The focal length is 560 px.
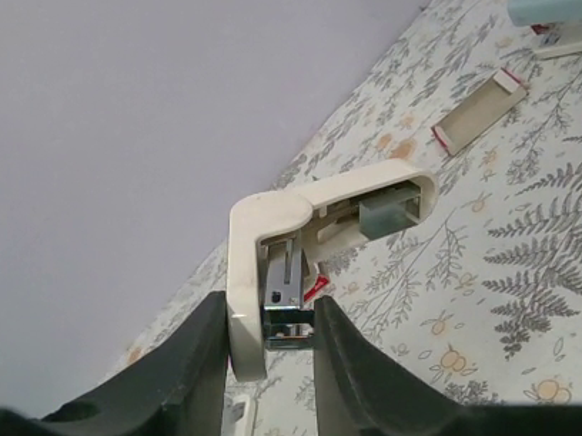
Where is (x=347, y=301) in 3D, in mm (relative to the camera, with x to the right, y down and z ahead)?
(41, 61, 403)

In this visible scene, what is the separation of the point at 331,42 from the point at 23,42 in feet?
1.017

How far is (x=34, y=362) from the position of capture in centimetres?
64.8

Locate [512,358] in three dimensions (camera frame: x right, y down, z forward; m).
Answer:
(0.110, 0.070, 0.273)

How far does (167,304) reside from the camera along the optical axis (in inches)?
26.01

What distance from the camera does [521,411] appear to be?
0.035 metres

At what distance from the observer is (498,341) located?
0.940 feet

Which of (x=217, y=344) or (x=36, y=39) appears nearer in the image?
(x=217, y=344)

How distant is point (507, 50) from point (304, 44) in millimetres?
228

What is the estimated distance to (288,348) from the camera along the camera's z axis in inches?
5.50

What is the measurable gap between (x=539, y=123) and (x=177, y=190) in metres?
0.387

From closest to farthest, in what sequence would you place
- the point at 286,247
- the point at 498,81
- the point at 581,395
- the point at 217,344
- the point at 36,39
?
the point at 217,344, the point at 286,247, the point at 581,395, the point at 498,81, the point at 36,39

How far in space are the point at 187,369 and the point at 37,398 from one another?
2.212 feet

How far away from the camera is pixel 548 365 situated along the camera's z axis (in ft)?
0.844

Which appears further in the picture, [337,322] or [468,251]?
[468,251]

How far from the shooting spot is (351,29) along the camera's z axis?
2.000 ft

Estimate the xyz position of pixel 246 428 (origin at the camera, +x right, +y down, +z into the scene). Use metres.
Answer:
(-0.032, 0.149, 0.388)

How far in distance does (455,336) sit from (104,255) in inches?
17.25

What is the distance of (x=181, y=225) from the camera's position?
2.090 feet

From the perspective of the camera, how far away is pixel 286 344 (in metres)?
0.139

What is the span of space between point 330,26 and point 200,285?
318 mm

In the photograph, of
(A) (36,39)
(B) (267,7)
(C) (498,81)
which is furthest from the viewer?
(B) (267,7)
